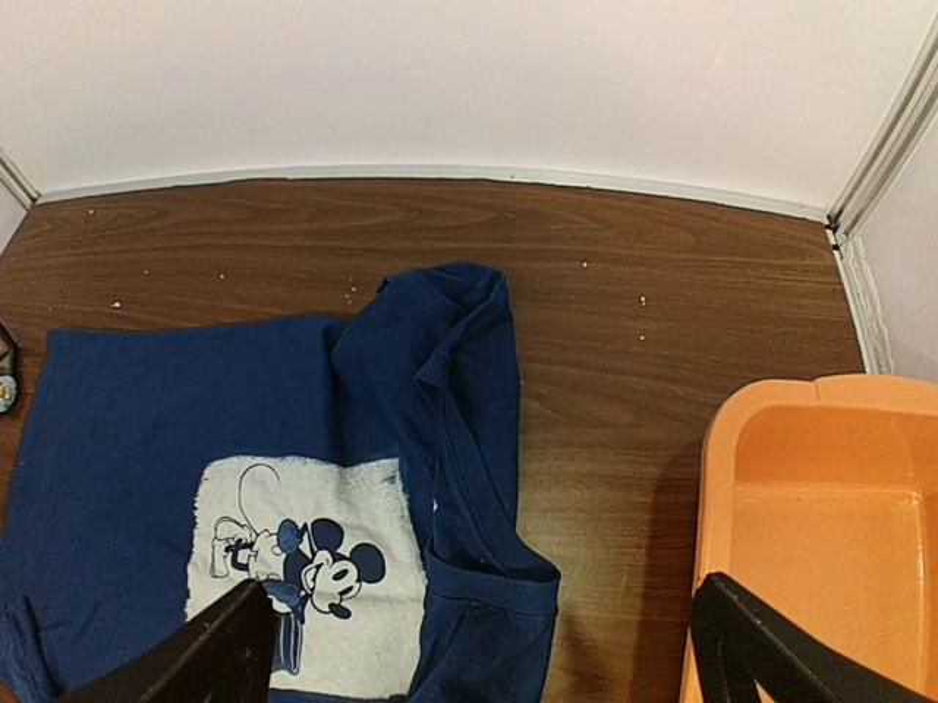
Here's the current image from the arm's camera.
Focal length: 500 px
Keeping the orange tub seen at column 818, row 479 where it is, which way must the navy T-shirt seen at column 324, row 460 be moved to reach it, right or left?
Right.
In the direction the gripper is pointing, would moving 9.1 centimetres leave the fingertips short of the navy T-shirt seen at column 324, row 460?
Yes.
Would the fingertips end up short of the orange tub seen at column 818, row 479 if the gripper moved forward exactly 7 centimetres?
Yes.
